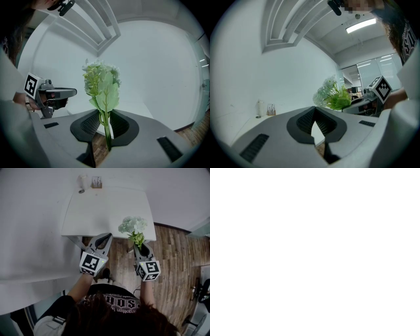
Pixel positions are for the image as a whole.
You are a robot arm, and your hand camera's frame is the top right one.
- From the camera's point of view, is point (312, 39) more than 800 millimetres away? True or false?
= True.
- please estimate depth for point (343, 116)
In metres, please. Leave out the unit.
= 0.062
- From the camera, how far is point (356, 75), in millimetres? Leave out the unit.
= 3946
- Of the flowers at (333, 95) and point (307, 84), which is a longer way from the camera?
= point (307, 84)
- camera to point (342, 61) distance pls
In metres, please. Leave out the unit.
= 2.710
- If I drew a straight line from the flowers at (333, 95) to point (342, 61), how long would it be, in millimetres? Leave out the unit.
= 3336
